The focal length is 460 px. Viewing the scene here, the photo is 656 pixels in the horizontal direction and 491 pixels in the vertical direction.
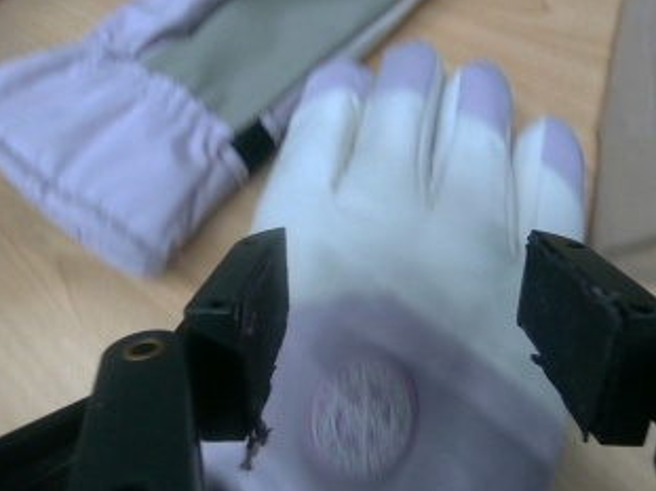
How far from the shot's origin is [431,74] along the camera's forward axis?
0.554ft

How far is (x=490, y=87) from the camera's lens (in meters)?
0.167

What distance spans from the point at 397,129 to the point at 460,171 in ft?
0.086

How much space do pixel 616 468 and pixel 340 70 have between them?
164 millimetres

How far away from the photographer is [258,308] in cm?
7.9

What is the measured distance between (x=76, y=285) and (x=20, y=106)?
6.9 centimetres

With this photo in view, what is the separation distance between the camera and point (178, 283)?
0.181 m

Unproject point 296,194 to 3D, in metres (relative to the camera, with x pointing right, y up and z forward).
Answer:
(-0.010, 0.016, 0.149)

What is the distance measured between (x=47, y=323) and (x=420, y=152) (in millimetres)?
155

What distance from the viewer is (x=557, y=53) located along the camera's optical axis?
0.649ft

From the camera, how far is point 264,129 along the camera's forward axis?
0.590 feet

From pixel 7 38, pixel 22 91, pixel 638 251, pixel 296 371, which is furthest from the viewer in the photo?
pixel 7 38

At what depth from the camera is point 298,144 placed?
16.3cm

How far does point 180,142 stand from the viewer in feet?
0.557

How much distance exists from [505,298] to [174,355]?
9.2 cm

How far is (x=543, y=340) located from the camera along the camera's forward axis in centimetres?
8.6

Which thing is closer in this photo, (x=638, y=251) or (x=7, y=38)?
(x=638, y=251)

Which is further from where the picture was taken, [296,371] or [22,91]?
[22,91]

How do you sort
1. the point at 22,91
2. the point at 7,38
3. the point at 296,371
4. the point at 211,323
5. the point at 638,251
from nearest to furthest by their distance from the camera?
the point at 211,323, the point at 296,371, the point at 638,251, the point at 22,91, the point at 7,38

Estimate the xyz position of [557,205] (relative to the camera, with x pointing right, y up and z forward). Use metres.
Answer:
(0.075, 0.013, 0.144)

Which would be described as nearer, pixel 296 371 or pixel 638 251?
pixel 296 371

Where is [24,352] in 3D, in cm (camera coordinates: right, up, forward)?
(-11.3, -4.0, 17.9)

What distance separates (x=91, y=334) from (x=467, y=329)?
13.8 centimetres
